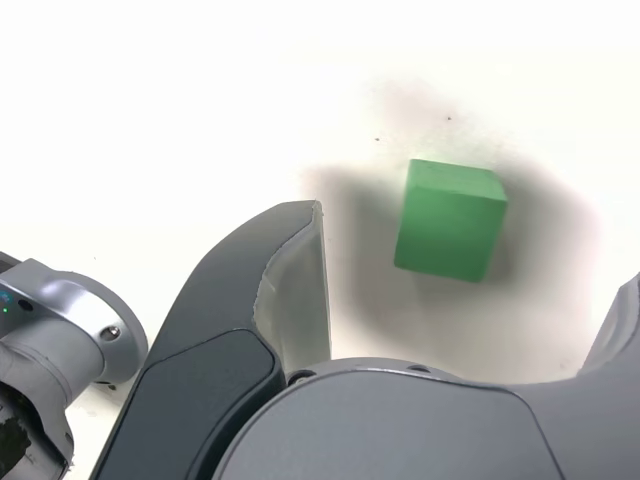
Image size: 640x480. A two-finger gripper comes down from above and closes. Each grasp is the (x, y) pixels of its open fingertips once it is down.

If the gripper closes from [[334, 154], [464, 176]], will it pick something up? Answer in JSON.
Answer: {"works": false, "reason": "finger_hits_object"}

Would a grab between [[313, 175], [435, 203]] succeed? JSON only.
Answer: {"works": false, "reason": "finger_hits_object"}

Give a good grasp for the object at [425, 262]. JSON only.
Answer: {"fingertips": [[381, 198], [511, 220]]}

